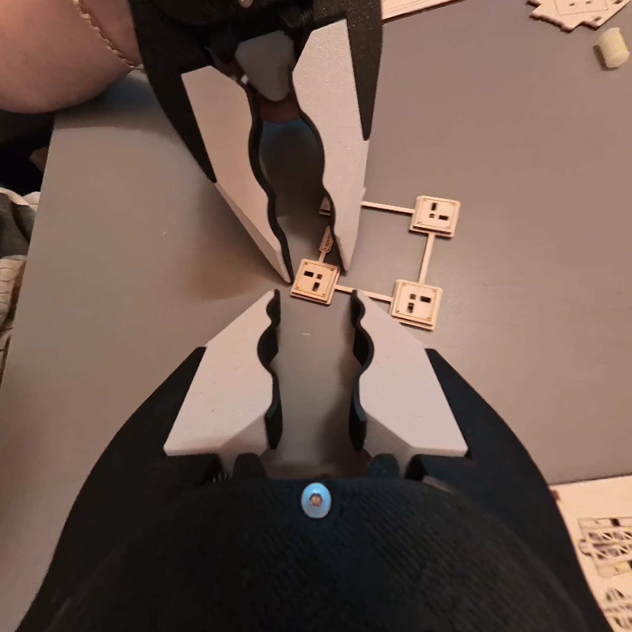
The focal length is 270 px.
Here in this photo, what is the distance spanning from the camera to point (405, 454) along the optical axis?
0.207 ft

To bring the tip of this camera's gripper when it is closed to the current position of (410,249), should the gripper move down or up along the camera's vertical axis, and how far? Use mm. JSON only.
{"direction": "up", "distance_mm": 26}

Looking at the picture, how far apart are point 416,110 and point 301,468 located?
24.8 cm

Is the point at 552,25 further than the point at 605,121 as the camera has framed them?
Yes

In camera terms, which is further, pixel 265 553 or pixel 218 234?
pixel 218 234

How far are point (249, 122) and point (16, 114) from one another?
38.3cm

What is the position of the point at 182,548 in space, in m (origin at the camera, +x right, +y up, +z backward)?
(-0.022, -0.038, -0.044)

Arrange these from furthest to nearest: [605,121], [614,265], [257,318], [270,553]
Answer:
[605,121] → [614,265] → [257,318] → [270,553]

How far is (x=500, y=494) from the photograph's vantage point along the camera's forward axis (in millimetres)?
54

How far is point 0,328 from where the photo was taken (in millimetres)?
193

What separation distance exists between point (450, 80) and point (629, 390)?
227mm

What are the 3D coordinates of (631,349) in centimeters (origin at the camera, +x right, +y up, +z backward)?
(15.6, -1.6, -13.1)

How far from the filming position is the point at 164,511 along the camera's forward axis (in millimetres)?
48

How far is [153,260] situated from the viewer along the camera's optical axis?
184mm

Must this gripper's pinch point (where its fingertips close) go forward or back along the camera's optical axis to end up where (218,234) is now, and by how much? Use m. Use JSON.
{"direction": "forward", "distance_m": 0.031}

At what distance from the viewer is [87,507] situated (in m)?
0.05

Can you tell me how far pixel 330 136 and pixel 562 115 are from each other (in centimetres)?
17.3

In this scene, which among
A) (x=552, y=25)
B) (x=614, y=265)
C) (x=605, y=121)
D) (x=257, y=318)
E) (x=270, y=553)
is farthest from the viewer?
(x=552, y=25)

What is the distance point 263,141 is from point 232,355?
187 mm

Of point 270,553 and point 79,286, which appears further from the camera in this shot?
point 79,286

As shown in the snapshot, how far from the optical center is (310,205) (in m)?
0.18

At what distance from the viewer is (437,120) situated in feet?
0.61

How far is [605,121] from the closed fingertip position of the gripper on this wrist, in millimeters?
215

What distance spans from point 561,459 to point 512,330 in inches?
2.42

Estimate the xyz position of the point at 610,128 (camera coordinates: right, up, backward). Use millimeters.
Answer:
(186, 118, -167)

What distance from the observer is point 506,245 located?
0.507 ft

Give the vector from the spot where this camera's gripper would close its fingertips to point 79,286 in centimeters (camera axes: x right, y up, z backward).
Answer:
(-16.5, 0.6, -3.3)
